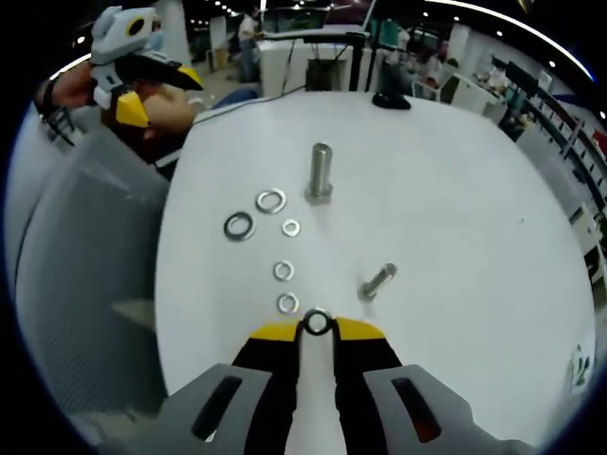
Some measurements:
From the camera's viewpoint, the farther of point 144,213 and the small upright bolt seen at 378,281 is point 144,213.
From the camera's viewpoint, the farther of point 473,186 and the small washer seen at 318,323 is point 473,186.
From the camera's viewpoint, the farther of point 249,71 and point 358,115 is point 249,71.
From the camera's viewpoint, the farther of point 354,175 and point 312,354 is point 354,175.
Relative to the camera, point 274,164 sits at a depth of 26.3 cm.
